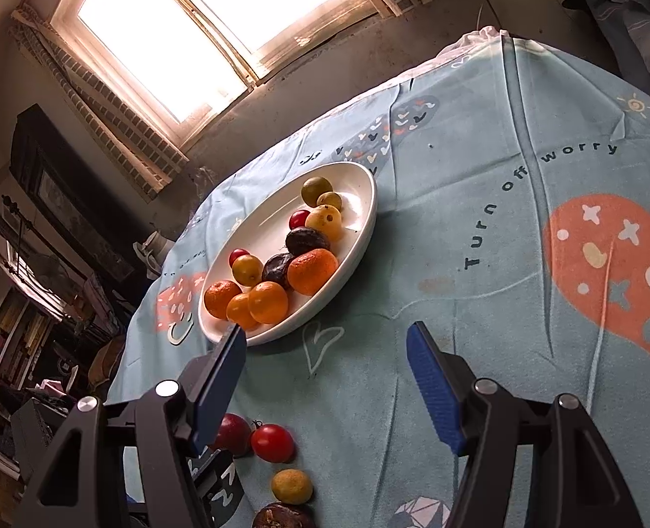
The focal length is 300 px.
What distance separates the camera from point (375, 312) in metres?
0.227

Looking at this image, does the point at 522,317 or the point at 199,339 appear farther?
the point at 199,339

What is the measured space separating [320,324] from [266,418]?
0.313 feet

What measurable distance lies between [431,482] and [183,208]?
160.9 centimetres

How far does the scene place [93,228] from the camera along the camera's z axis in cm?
136.5

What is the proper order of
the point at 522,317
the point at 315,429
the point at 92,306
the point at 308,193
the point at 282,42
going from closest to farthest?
the point at 522,317 → the point at 315,429 → the point at 308,193 → the point at 282,42 → the point at 92,306

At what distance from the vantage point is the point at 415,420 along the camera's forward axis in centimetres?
15.6

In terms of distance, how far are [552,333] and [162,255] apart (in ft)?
4.082

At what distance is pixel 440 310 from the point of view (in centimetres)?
18.9

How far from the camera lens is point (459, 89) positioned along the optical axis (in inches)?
12.73

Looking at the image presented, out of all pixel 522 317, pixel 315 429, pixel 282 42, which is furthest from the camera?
pixel 282 42

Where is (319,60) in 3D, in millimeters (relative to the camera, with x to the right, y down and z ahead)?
(-23, -725, 904)

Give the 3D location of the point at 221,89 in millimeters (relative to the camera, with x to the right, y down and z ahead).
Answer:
(-411, -682, 1002)

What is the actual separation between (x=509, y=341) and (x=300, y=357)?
0.546ft

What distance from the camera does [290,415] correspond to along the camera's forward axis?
0.216 meters

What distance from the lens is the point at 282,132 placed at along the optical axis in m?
1.129

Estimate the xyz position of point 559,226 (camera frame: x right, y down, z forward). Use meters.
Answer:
(0.152, -0.022, 0.152)

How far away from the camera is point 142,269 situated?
1.543 m

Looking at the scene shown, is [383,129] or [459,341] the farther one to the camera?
[383,129]

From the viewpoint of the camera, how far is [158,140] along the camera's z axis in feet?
3.545

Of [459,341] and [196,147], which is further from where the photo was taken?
[196,147]

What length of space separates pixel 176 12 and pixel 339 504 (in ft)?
4.736

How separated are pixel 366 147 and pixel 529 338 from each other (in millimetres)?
310
